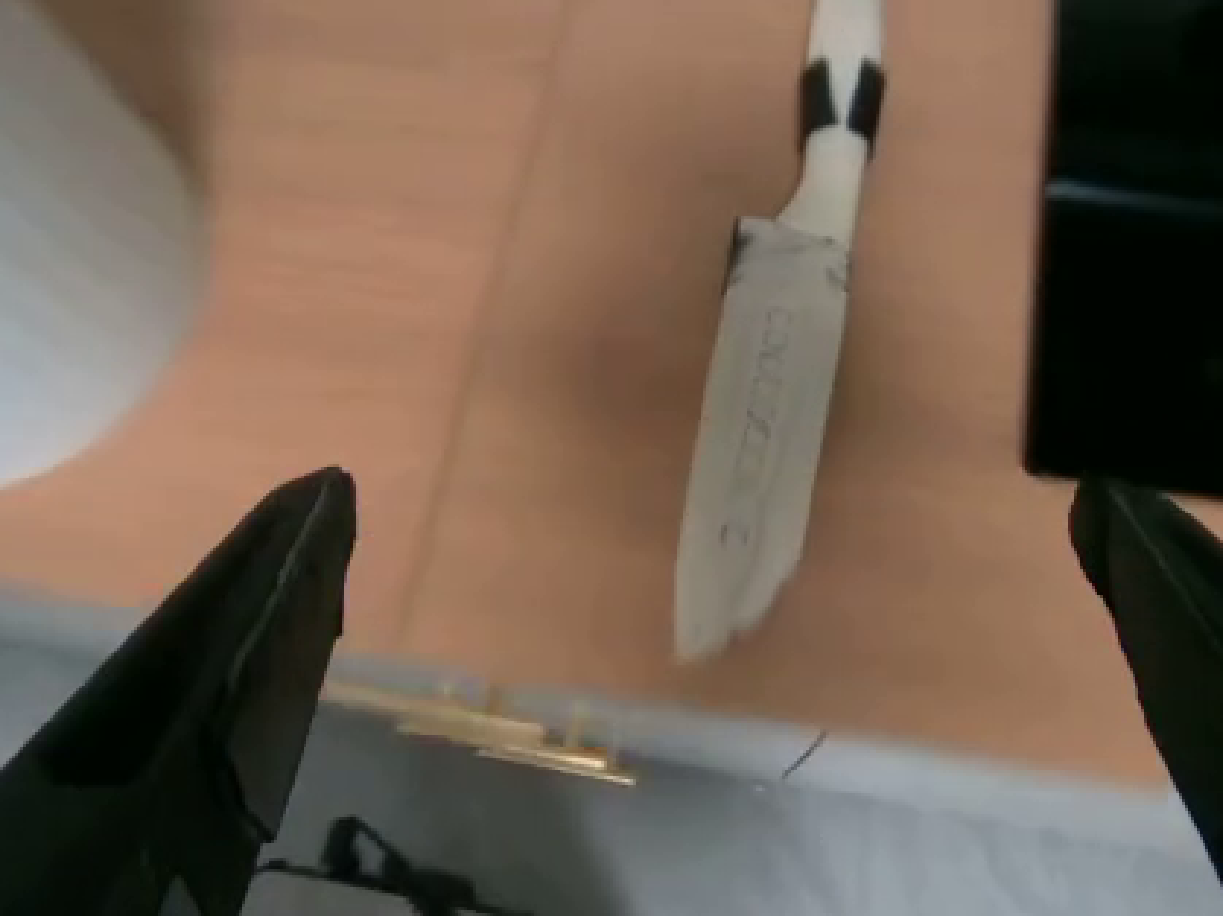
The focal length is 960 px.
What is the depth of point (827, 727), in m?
0.322
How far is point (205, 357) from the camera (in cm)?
37.9
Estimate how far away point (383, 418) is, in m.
0.367
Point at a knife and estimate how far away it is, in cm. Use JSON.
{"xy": [786, 272], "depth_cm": 35.7}
